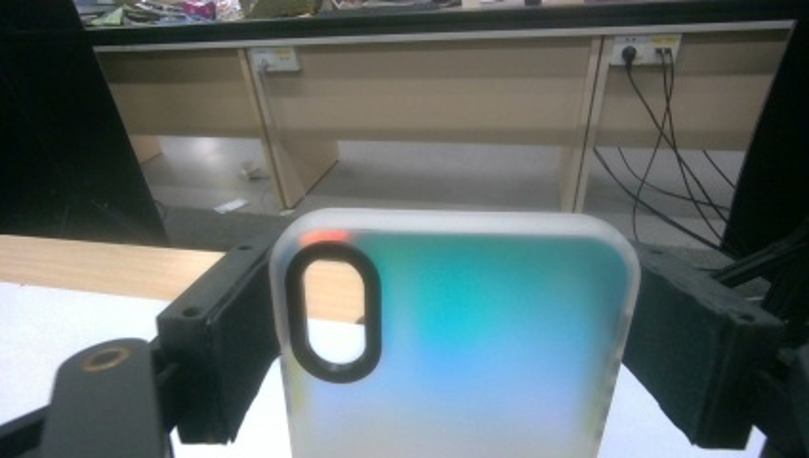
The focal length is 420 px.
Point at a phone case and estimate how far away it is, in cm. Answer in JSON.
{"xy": [500, 291], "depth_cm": 7.1}
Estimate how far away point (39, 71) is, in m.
1.099
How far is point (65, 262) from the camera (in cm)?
44.5
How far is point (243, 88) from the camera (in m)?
1.529
